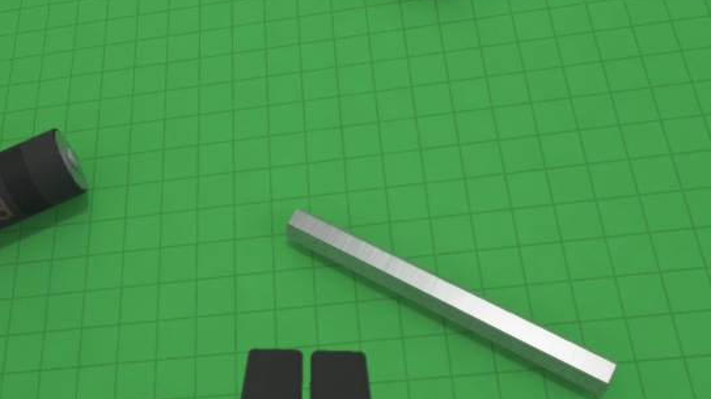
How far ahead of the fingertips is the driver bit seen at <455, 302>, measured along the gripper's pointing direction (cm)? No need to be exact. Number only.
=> 5
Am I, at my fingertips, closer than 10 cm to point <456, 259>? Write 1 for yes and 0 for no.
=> 1
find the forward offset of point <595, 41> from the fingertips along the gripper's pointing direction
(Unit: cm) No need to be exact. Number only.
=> 10
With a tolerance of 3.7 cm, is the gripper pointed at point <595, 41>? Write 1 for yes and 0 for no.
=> 0
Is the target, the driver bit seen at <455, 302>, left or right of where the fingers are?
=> right
